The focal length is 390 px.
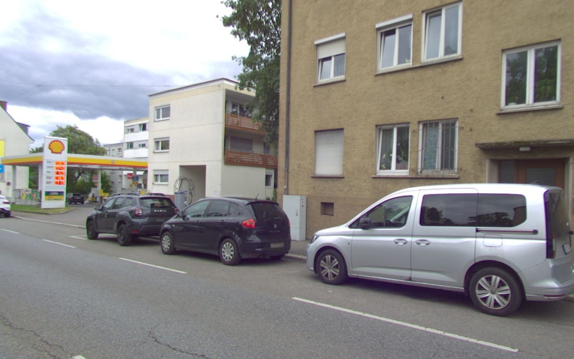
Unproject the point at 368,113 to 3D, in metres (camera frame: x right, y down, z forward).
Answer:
(2.36, -1.84, 11.34)

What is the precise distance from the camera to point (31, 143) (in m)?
69.7

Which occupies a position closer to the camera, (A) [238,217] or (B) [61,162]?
(A) [238,217]

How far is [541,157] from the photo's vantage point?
8.37 metres

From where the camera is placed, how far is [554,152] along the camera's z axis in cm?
813

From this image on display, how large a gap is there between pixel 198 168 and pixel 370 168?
2450cm

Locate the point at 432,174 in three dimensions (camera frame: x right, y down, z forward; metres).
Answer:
(3.78, -0.13, 10.07)

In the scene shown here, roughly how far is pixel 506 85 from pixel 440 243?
527cm

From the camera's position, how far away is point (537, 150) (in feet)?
27.4

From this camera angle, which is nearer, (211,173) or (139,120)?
(211,173)

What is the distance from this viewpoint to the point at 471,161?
366 inches

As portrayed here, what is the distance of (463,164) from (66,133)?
255 ft

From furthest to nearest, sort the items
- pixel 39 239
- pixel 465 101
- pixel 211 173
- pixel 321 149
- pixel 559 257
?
pixel 211 173 > pixel 39 239 > pixel 321 149 > pixel 465 101 > pixel 559 257

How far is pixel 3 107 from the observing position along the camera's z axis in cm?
6987

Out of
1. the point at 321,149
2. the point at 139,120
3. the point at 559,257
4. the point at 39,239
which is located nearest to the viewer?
the point at 559,257

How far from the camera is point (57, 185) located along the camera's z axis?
34146mm

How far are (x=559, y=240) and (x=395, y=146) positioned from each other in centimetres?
656

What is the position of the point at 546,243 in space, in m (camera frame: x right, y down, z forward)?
(3.27, 0.78, 4.84)

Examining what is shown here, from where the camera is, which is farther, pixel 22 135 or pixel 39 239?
pixel 22 135

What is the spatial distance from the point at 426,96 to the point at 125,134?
217 feet

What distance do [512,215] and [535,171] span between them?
4.48 m

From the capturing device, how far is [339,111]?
1203 cm

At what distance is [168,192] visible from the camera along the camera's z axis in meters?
33.3
